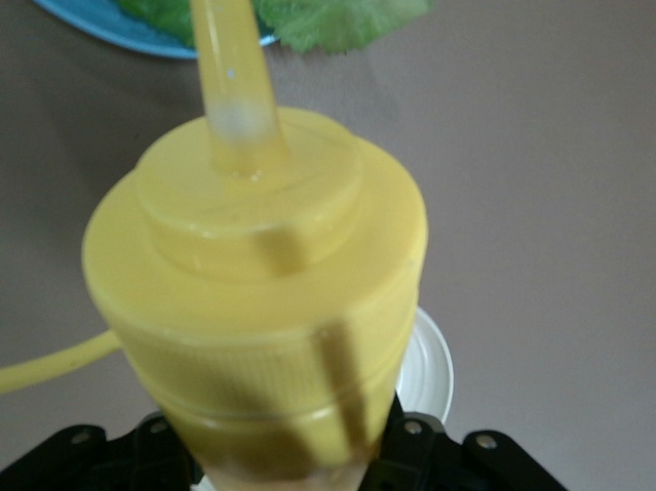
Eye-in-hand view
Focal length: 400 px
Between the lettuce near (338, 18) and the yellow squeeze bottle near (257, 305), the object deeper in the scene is the lettuce.
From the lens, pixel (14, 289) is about 23.0 cm away.
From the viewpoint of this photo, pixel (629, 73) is 27.9 cm away.
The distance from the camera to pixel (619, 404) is 38.9 cm.
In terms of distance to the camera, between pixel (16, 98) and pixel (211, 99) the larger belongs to pixel (16, 98).
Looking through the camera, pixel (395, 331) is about 22.1 cm away.
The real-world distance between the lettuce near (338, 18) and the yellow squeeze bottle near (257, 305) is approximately 16.6 cm.
